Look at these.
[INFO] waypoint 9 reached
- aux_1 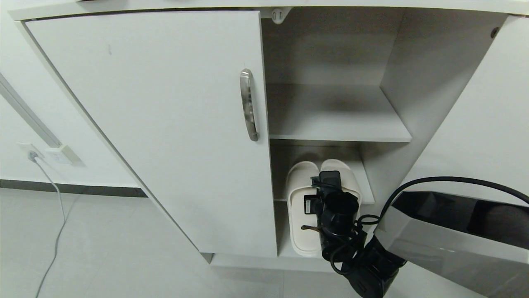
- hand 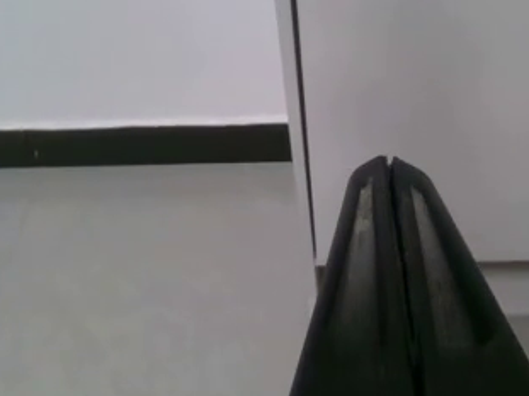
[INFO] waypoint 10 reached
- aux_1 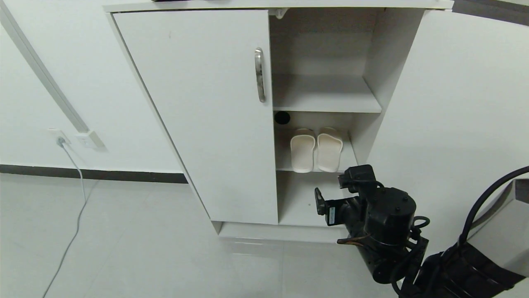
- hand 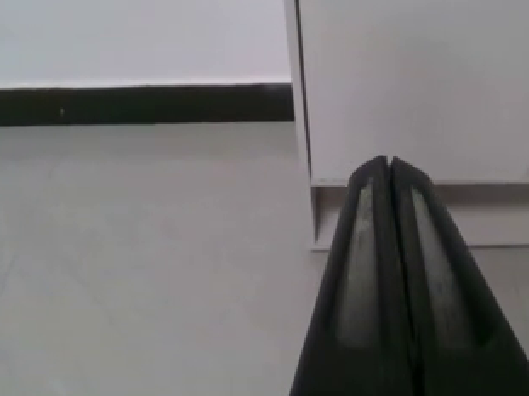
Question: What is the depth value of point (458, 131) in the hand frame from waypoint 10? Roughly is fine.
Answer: Approx. 522 mm.

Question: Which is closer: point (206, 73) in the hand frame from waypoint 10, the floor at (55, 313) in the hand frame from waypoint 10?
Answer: The floor at (55, 313) in the hand frame from waypoint 10.

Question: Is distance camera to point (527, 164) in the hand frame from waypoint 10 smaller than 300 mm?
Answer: No.

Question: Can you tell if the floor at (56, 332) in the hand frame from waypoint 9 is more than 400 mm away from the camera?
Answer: Yes.

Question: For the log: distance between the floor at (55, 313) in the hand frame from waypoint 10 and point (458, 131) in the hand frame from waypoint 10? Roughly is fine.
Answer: Approx. 501 mm.

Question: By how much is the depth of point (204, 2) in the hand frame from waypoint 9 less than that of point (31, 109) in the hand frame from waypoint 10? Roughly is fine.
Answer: 265 mm.

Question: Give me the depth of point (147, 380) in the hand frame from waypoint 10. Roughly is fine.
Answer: Approx. 623 mm.

